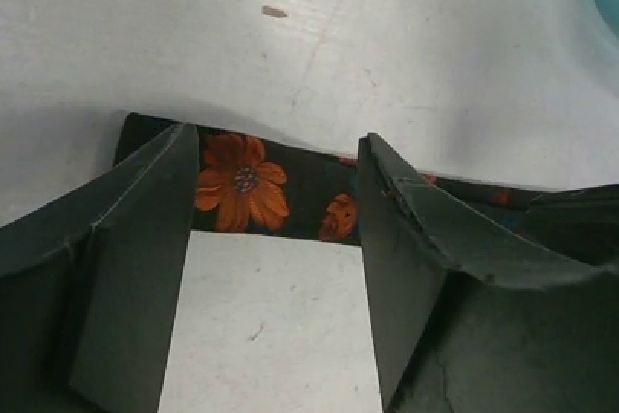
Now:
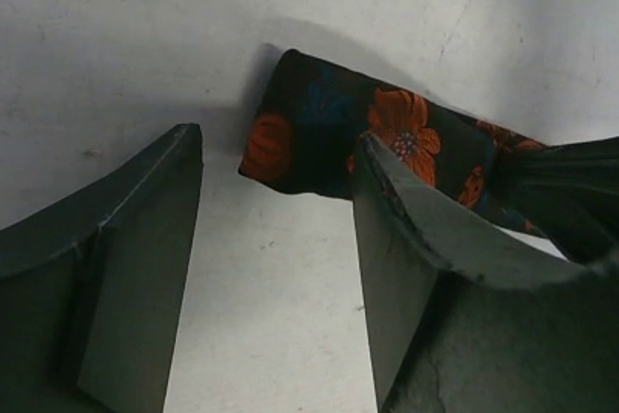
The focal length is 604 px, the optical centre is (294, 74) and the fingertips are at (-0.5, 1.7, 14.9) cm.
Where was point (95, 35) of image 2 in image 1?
out of view
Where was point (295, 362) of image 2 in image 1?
[193, 393]
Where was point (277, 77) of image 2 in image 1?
[123, 138]
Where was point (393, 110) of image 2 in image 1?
[227, 151]
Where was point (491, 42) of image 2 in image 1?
[342, 89]
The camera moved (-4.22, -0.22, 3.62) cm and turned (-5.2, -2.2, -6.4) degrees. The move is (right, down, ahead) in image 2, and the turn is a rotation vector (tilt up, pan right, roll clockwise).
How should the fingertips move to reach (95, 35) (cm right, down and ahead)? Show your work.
Match in image 1: out of view, so can't triangulate
Depth by eye ≈ 13.0 cm
Right of the camera = (x - centre x) · depth / focal length = (95 - 294) · 13.0 / 604 = -4.3 cm
Down from the camera = (y - centre y) · depth / focal length = (35 - 74) · 13.0 / 604 = -0.8 cm
Offset = (right, down, depth) - fingertips = (-4.3, -0.8, 13.0) - (-0.5, 1.7, 14.9) = (-3.8, -2.5, -1.9) cm
Between the fingers? no
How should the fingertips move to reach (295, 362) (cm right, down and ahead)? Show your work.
Match in image 1: (193, 393)
Lens distortion: small
Without the rotation = (193, 393) rotated by (5.2, 2.2, 6.4) degrees = (190, 313)
Disparity in x = 190 - 295 = -105 px
Pixels from centre = 190 - 294 = -104 px
Depth = (focal length · move right - pixels from centre · move ahead) / disparity = (604 · (-4.22) - (-104) · 3.62) / (-105) = (-2548.88 - (-376.48)) / (-105) = -2172.4 / (-105) = 20.7 cm
Right of the camera = (x - centre x) · depth / focal length = (295 - 294) · 20.7 / 604 = 0.0 cm
Down from the camera = (y - centre y) · depth / focal length = (362 - 74) · 20.7 / 604 = 9.9 cm
Offset = (right, down, depth) - fingertips = (0.0, 9.9, 20.7) - (-0.5, 1.7, 14.9) = (0.5, 8.2, 5.8) cm
Between the fingers? no
